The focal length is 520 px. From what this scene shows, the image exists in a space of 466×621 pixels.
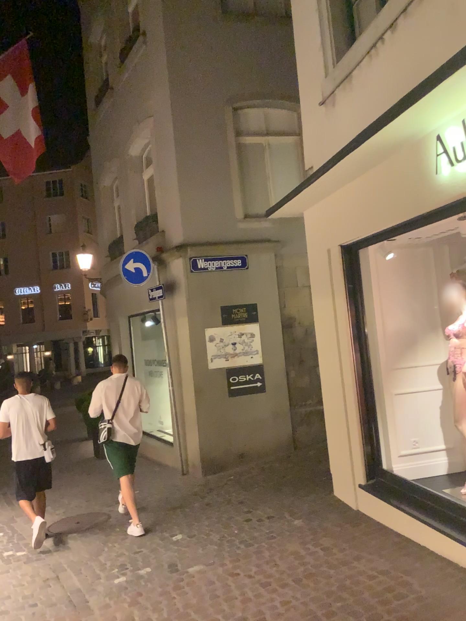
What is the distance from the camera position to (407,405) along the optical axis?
483cm

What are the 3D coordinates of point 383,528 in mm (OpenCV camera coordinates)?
(1258, 1870, 4289)

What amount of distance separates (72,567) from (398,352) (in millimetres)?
3447

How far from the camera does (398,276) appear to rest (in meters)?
4.83

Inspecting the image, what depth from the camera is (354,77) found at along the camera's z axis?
4.39m

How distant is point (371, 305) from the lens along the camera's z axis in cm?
489

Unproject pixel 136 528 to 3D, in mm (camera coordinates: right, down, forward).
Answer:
(-928, 2177, 4992)

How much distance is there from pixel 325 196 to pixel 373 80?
104 centimetres

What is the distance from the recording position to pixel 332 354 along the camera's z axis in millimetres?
4996

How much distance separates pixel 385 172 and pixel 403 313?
1501 mm

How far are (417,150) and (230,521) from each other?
3.70 m

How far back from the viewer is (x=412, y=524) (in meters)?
3.98

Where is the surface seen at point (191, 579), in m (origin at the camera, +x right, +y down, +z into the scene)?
(-0.30, 2.08, 3.89)

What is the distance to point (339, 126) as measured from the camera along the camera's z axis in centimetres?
466

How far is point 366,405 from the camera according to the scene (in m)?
4.92

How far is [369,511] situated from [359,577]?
1.08 metres

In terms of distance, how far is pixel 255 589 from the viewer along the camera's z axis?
361 centimetres
